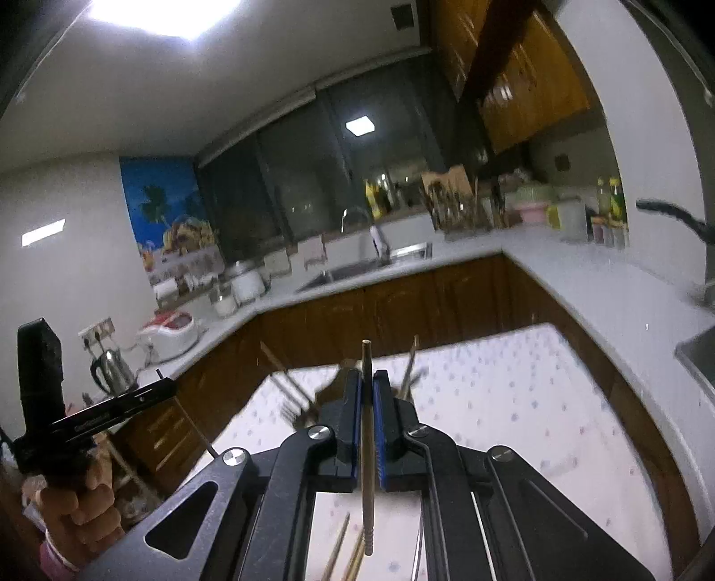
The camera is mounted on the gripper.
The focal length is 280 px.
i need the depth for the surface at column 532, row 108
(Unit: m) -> Approx. 0.7 m
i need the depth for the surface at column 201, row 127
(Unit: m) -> Approx. 1.6 m
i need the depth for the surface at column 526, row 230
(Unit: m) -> Approx. 1.3 m
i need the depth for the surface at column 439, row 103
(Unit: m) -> Approx. 1.5 m
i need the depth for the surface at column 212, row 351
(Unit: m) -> Approx. 1.2 m
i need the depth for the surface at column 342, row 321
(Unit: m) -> Approx. 1.5 m
